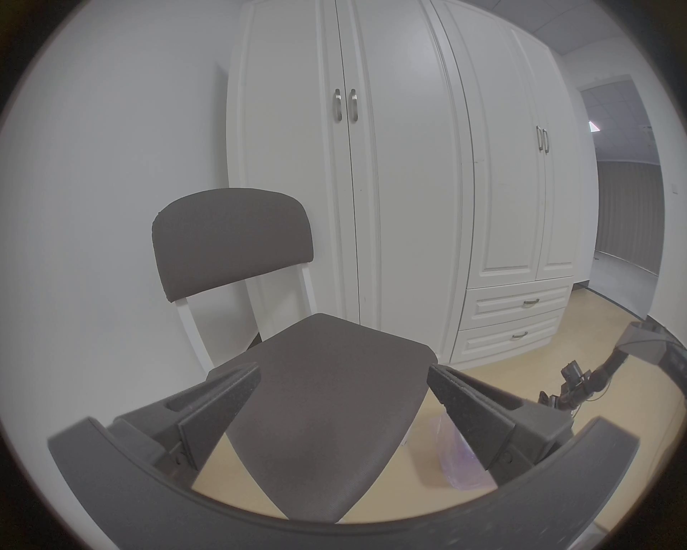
Prompt: Depth estimate for point (x=355, y=383), please. Measure in inches.
Response: 11.7 inches

Prompt: Ranking point (x=436, y=269) and point (x=394, y=154) by distance from the camera, which comes out farther?
Response: point (x=436, y=269)

Prompt: From where this photo was taken, how far away is point (x=370, y=301)? Measure in inches.
Response: 24.7 inches

Prompt: Report the depth value at point (x=413, y=250). Measure in inches.
Response: 22.3 inches

Prompt: Is point (x=421, y=244) further away from the camera than point (x=352, y=401)?
Response: yes

